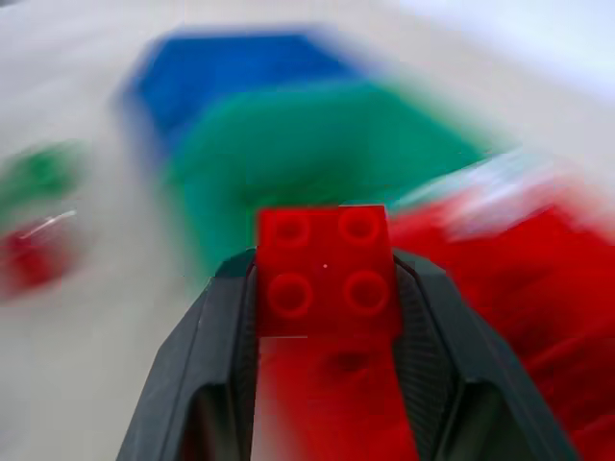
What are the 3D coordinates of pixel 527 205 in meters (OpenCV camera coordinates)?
(0.119, -0.012, 0.200)

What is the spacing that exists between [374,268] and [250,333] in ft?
0.10

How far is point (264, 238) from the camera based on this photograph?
88 millimetres

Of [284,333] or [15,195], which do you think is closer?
[284,333]

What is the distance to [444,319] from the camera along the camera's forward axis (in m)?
0.07

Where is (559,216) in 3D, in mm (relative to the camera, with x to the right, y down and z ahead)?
(132, -5, 193)

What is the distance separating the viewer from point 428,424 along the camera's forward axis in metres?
0.07

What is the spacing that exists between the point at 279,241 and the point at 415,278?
31 mm

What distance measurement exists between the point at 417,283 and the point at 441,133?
0.19m

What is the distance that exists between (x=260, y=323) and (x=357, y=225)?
0.102 feet

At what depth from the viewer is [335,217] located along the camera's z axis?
89 mm

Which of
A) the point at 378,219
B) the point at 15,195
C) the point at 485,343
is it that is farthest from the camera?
the point at 15,195

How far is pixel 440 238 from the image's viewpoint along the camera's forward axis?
177 millimetres

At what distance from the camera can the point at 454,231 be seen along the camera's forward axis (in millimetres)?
180

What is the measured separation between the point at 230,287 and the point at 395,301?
35 mm

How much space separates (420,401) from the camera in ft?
0.23

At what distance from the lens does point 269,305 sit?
0.266 ft

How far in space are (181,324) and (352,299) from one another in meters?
0.04

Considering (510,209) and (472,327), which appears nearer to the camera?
(472,327)

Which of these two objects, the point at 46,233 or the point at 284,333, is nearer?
the point at 284,333

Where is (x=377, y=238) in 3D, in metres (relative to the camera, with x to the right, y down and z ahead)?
(0.017, 0.003, 0.087)

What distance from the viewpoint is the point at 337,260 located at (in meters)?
0.09

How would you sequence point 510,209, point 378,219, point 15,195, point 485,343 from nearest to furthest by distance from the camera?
point 485,343
point 378,219
point 510,209
point 15,195
